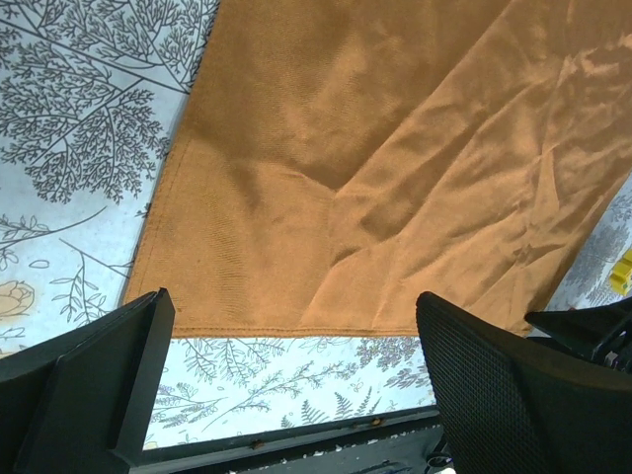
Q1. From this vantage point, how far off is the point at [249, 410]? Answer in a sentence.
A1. It's about 0.289 m away.

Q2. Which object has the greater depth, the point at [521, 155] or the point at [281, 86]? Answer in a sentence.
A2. I think the point at [521, 155].

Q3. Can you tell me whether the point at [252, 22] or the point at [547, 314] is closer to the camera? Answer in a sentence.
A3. The point at [252, 22] sits closer.

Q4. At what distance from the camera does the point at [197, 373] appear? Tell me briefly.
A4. Looks like 0.246 m.

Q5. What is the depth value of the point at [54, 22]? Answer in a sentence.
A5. The depth is 0.137 m.

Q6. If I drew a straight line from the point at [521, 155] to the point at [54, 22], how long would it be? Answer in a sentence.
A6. They're about 0.315 m apart.

